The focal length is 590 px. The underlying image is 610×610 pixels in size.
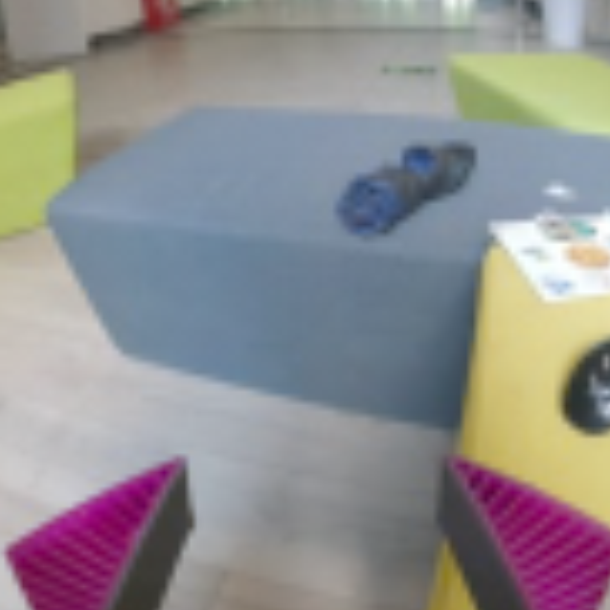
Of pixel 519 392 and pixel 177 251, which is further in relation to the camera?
pixel 177 251

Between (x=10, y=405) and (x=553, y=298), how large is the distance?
0.935 m

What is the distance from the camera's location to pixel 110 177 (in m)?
0.900

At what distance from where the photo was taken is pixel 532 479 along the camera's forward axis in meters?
0.331

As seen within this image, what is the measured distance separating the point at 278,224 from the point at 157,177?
0.264 metres

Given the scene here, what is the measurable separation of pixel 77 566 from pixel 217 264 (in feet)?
2.293

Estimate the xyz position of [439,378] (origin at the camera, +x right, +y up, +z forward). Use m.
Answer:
(0.187, -0.106, 0.807)

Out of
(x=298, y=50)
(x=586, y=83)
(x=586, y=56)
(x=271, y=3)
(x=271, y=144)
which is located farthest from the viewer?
(x=271, y=3)

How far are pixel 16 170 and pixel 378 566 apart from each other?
132.1cm

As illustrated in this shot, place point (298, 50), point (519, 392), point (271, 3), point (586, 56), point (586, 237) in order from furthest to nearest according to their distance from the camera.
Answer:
point (271, 3), point (298, 50), point (586, 56), point (586, 237), point (519, 392)

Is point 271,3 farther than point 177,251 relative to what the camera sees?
Yes

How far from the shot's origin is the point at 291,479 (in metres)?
0.850

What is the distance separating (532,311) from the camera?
18.37 inches

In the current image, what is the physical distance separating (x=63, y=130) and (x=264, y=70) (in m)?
1.908

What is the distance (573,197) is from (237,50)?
11.356 feet

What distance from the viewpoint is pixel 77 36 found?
418.5 cm

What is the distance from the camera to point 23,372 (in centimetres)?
106.5

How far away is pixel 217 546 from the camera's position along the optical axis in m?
0.754

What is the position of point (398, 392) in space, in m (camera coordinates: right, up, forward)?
(0.139, -0.131, 0.862)

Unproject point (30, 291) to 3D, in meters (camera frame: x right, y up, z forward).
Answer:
(-0.655, 0.018, 1.297)

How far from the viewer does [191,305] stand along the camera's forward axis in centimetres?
88.3

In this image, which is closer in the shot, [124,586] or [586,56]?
[124,586]

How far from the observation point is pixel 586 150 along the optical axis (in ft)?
2.826
